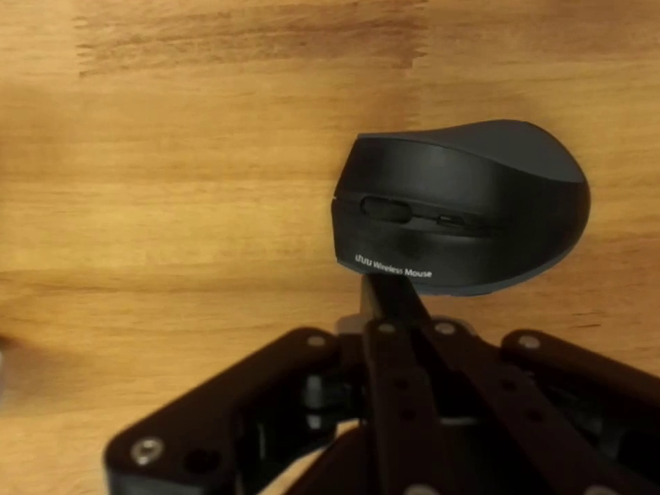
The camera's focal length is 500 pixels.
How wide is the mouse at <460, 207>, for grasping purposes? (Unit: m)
about 0.063m
